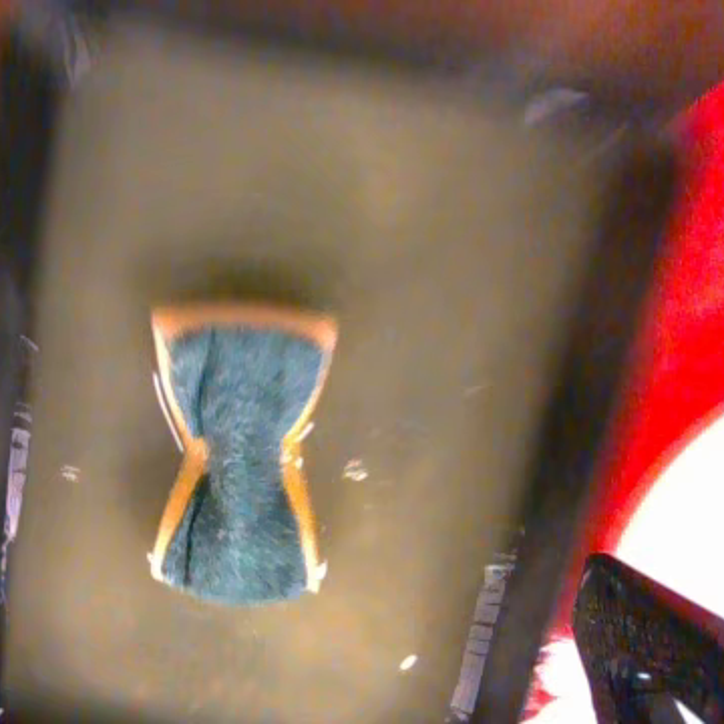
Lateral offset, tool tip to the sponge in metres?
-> 0.007 meters left
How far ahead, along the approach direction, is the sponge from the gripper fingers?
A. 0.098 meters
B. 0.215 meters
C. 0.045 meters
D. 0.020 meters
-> A
